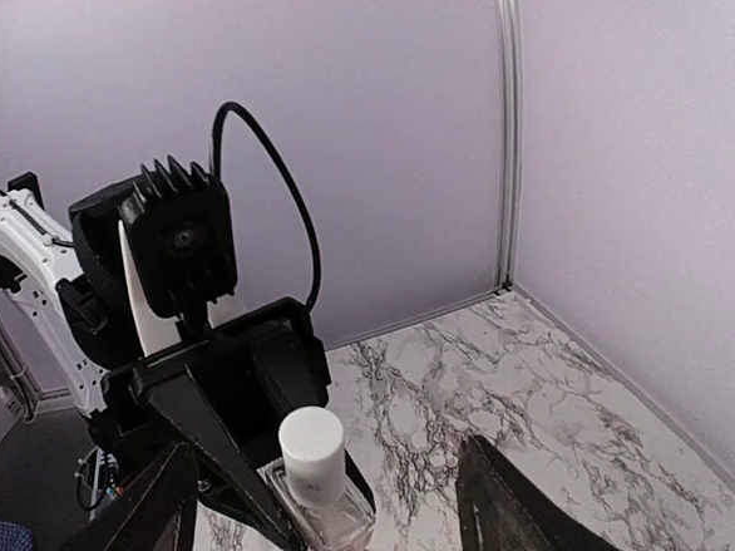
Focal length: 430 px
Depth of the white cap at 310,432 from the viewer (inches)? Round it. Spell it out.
Four inches
